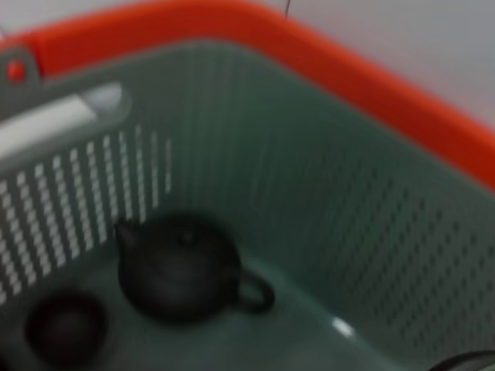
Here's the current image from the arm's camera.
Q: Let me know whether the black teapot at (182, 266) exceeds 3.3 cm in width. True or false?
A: True
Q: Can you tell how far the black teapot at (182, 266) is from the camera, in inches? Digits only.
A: 13.5
